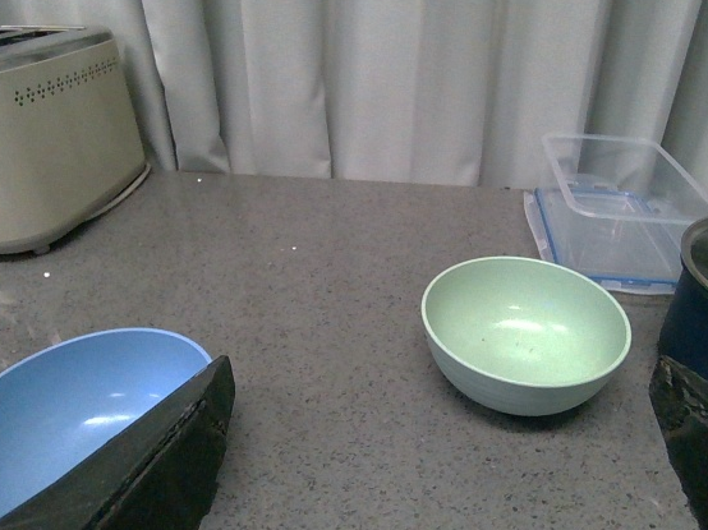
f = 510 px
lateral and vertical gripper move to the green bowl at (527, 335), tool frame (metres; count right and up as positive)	0.096, -0.179
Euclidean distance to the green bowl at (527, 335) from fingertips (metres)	0.308
